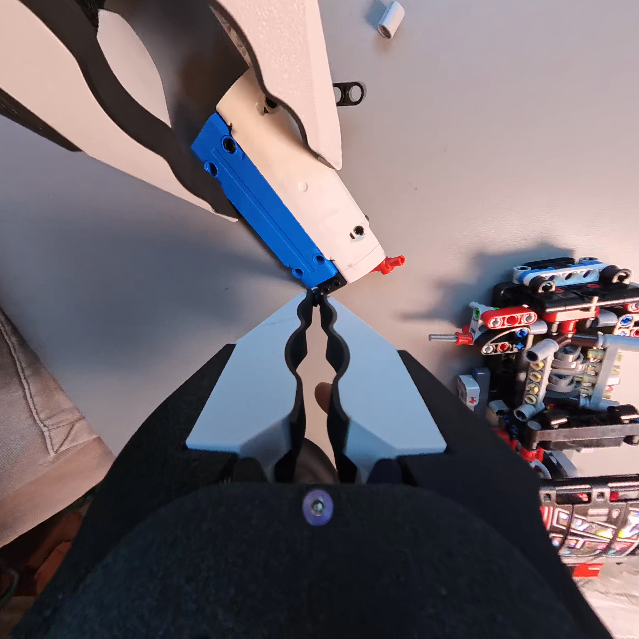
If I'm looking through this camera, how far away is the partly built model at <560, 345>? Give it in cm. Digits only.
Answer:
13.7
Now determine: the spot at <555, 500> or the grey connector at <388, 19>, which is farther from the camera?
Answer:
spot at <555, 500>
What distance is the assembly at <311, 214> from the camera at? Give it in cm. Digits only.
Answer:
12.8
